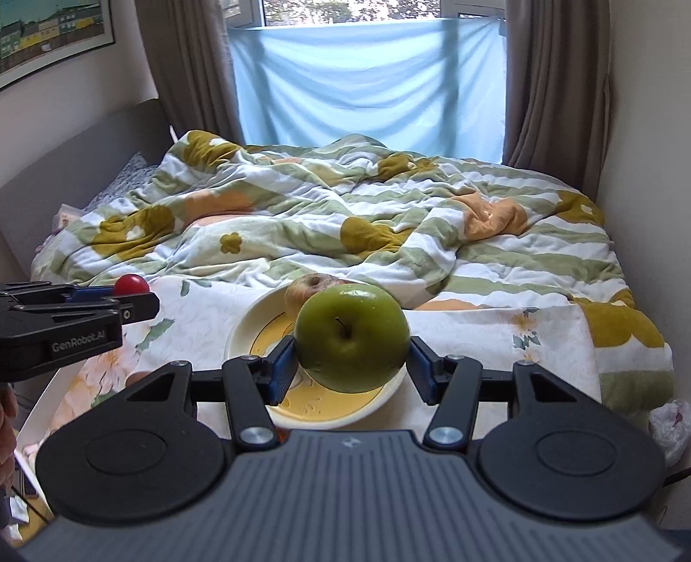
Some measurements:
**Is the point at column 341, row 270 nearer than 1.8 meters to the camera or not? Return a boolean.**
true

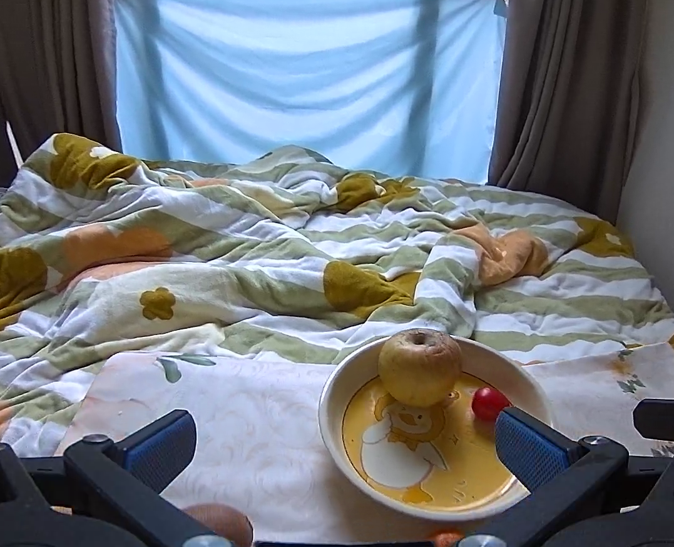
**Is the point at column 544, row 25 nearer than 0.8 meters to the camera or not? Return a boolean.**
false

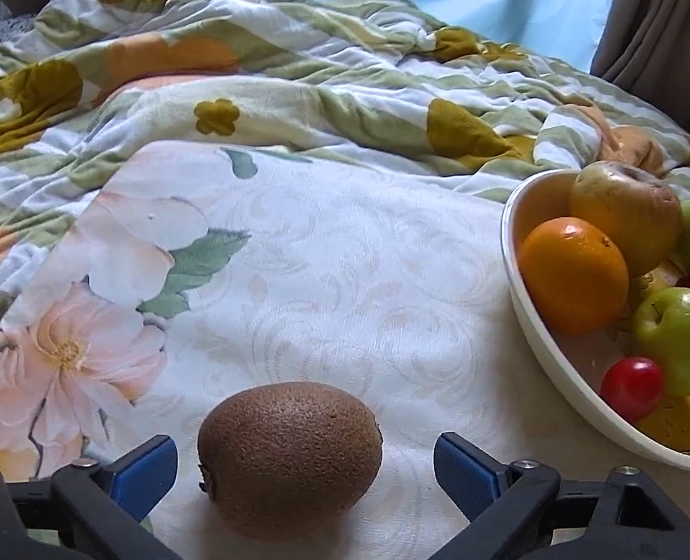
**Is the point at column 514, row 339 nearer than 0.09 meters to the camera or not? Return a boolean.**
false

